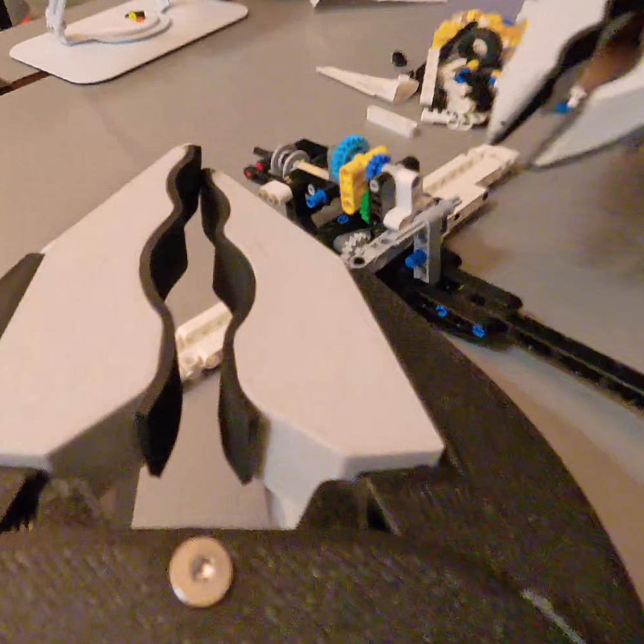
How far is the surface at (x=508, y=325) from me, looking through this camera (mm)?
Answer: Somewhere near 224 mm.
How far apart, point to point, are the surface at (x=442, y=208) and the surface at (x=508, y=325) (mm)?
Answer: Best guess: 50 mm.
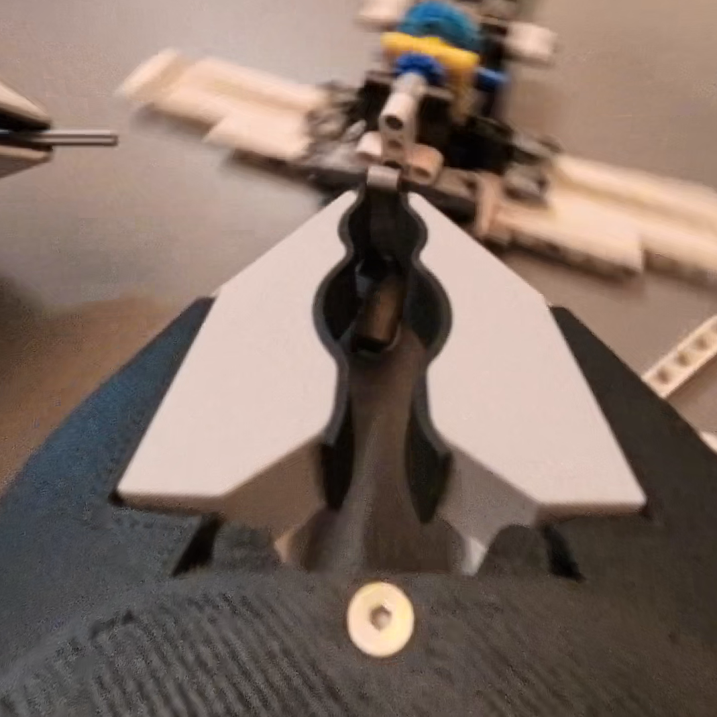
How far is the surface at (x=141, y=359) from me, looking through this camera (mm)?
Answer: Somewhere near 86 mm.
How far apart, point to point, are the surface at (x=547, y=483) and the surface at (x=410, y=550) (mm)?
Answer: Best guess: 99 mm.
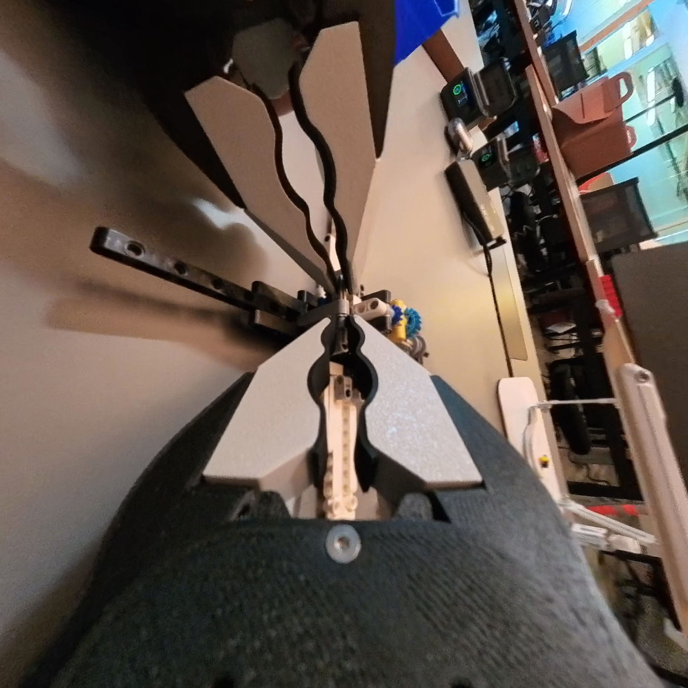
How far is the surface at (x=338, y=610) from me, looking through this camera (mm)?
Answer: Somewhere near 43 mm.
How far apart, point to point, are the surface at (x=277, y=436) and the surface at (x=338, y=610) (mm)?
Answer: Best guess: 38 mm.
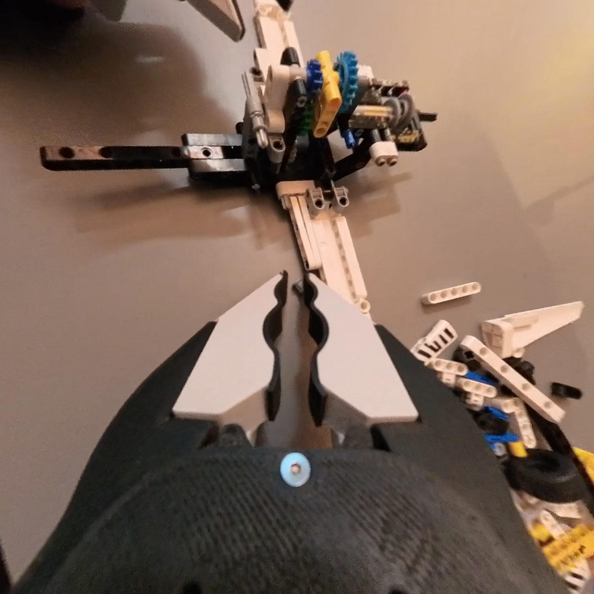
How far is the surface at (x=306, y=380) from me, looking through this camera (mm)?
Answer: Somewhere near 150 mm.
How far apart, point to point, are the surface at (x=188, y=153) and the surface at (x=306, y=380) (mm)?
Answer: Best guess: 145 mm.
